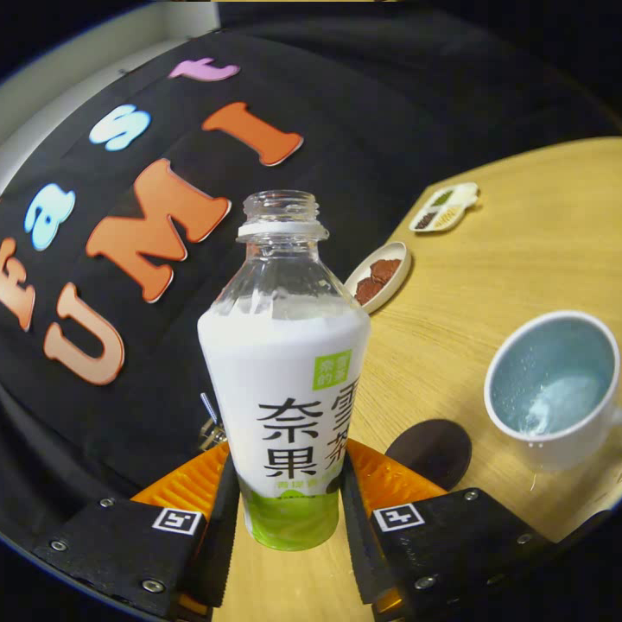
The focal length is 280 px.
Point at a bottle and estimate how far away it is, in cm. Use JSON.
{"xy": [285, 381], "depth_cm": 7.9}
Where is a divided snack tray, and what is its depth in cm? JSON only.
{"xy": [445, 207], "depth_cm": 45.3}
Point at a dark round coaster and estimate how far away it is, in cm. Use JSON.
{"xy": [429, 451], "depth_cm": 20.5}
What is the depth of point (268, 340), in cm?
7.5
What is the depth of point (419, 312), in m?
0.372
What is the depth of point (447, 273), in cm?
37.1
